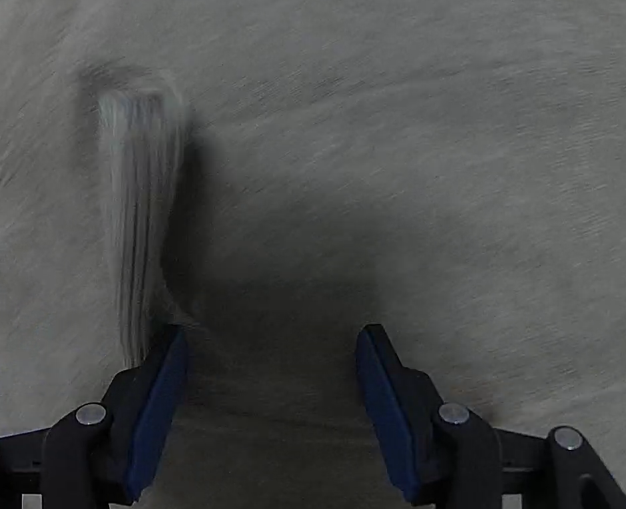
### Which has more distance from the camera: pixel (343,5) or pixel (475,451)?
Of pixel (475,451) and pixel (343,5), the one farther from the camera is pixel (343,5).

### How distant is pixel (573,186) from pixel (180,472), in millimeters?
Pixel (573,186) lies at a distance from pixel (180,472) of about 175mm.

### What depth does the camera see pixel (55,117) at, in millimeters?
Measured from the camera, pixel (55,117) is 128mm away.

